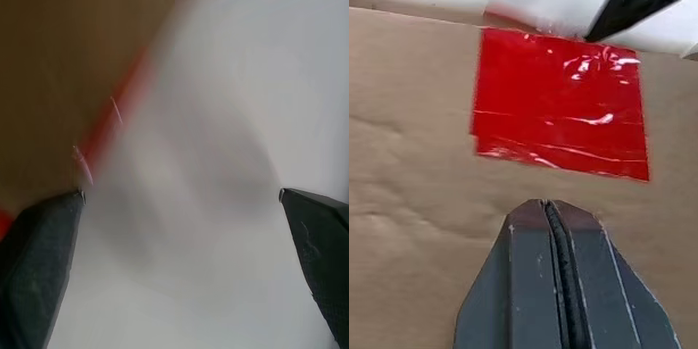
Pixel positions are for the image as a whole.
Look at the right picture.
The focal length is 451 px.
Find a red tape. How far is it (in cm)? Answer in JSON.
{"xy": [560, 104], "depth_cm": 11.4}
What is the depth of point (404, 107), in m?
0.107
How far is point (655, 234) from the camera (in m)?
0.103
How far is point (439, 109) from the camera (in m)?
0.108
